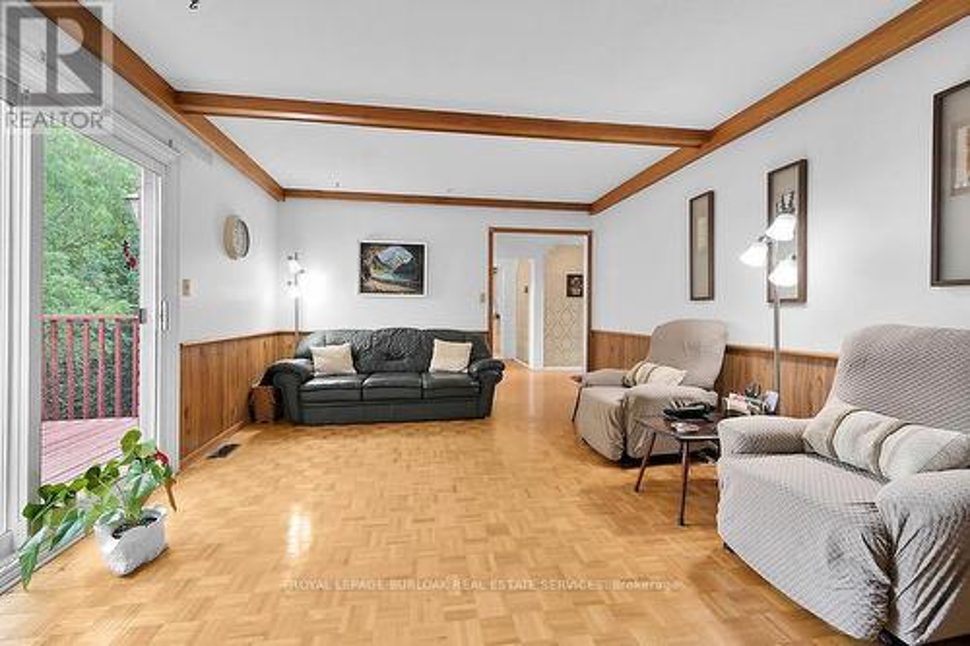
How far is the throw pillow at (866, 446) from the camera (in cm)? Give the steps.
Edges: (836, 458), (904, 422)
Actual size ≈ 31.0 cm
Size in pixels = sqrt((904 - 836)^2 + (458 - 422)^2) = 77 px
Focal length ≈ 490 px
Depth = focal length * actual size / size in pixels = 490 * 31.0 / 77 = 197.3 cm
